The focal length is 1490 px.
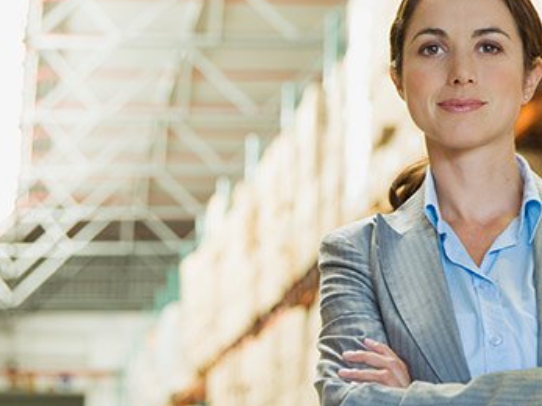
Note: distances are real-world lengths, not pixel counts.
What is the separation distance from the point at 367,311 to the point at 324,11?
12.7 meters

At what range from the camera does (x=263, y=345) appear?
34.5 feet

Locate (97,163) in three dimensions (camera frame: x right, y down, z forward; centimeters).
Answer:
(-217, -50, 1869)

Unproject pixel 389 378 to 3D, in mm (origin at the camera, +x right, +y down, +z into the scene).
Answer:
(164, 243, 2060)

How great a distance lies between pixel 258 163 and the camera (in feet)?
41.0

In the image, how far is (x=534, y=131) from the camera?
231 inches

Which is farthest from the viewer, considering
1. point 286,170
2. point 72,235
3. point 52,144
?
point 72,235

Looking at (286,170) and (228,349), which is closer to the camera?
(286,170)

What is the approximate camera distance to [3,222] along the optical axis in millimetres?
20803

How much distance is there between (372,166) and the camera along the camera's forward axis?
23.5 ft

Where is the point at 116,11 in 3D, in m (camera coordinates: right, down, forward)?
(-1.53, -1.89, 14.80)

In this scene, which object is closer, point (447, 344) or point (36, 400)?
point (447, 344)

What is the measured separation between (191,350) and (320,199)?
6.42 metres

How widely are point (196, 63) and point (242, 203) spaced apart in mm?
4372

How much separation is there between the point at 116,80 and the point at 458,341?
1494 centimetres

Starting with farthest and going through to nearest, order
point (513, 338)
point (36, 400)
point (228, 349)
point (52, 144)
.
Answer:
1. point (36, 400)
2. point (52, 144)
3. point (228, 349)
4. point (513, 338)

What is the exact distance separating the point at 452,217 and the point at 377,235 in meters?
0.11

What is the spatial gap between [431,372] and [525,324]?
15cm

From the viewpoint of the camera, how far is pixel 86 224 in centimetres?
2319

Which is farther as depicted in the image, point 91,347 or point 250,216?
point 91,347

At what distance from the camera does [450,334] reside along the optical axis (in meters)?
2.06

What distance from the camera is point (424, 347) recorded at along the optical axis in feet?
6.82

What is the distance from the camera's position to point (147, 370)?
1912cm
